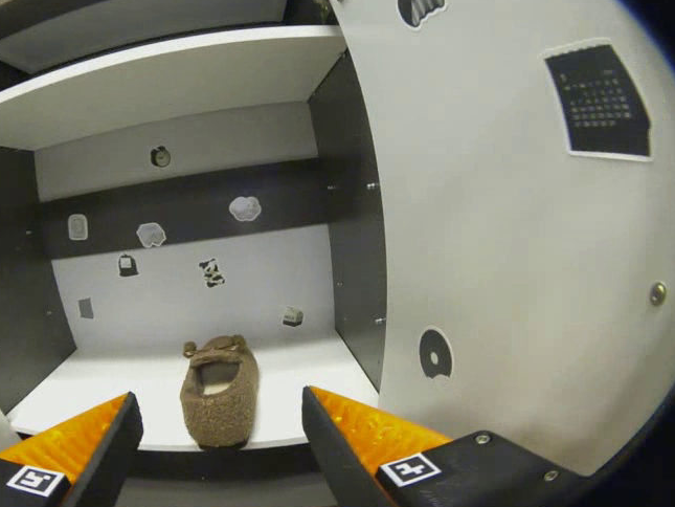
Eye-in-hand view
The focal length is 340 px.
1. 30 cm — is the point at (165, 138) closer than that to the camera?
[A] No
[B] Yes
A
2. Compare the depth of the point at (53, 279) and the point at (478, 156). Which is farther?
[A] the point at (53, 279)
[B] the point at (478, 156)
A
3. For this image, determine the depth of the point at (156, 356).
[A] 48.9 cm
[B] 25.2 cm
A
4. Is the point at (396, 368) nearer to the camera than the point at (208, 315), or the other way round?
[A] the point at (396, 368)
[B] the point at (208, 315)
A
